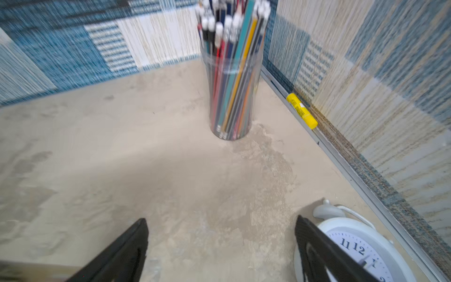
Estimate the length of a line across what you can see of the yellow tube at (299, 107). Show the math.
Real span ~ 10.0 cm
Endpoints: (288, 94), (315, 127)
Apparent span = sqrt((315 - 288)**2 + (127 - 94)**2) = 43 px
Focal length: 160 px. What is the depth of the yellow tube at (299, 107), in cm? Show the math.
Depth = focal length * real span / apparent span = 160 * 10.0 / 43 = 37.2 cm
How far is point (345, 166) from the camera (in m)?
0.30
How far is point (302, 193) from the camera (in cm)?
24.6
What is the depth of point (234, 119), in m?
0.27
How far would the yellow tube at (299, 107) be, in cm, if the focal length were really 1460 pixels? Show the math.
Depth = focal length * real span / apparent span = 1460 * 10.0 / 43 = 339.5 cm
